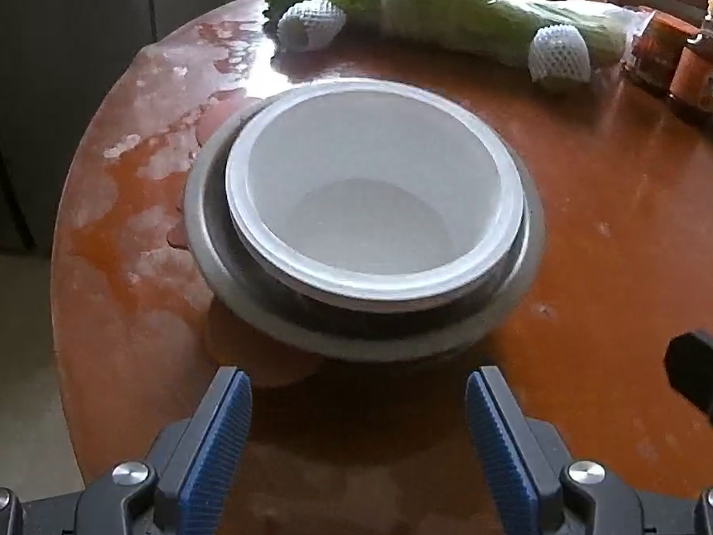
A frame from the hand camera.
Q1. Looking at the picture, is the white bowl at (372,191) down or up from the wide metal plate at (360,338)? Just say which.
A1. up

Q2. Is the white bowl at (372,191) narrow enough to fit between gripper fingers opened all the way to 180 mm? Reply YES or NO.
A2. YES

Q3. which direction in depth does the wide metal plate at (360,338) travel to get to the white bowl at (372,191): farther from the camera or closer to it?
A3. farther

